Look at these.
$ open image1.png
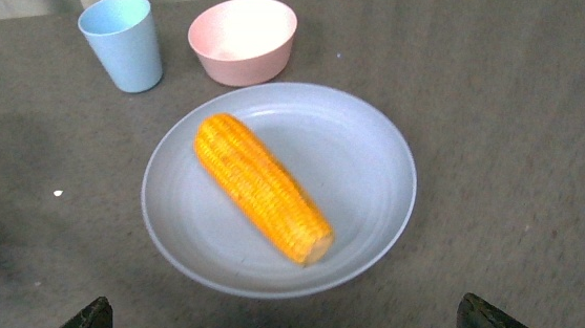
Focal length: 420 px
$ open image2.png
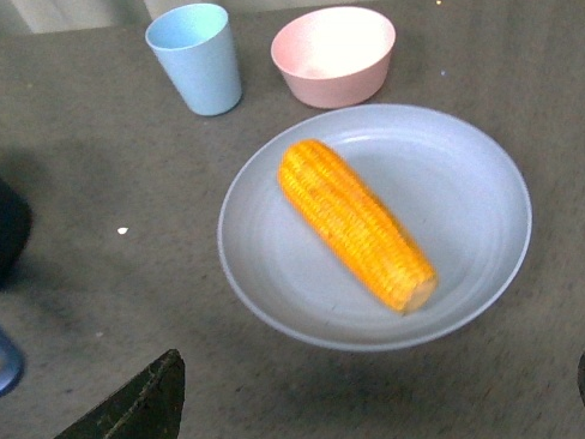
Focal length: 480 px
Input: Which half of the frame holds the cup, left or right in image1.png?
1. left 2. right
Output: 1
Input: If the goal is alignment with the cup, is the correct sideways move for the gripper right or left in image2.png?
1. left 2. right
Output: 1
